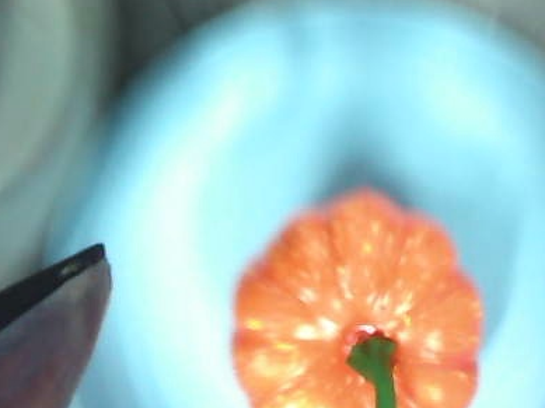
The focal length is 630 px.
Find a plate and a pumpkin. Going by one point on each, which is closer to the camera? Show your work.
Plate: pixel (533, 170), depth ≈ 22.9 cm
Pumpkin: pixel (360, 317), depth ≈ 17.4 cm
Comparison: 17.4 < 22.9
Answer: pumpkin
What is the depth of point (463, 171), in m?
0.23
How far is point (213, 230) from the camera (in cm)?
23.3
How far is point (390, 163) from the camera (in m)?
0.23
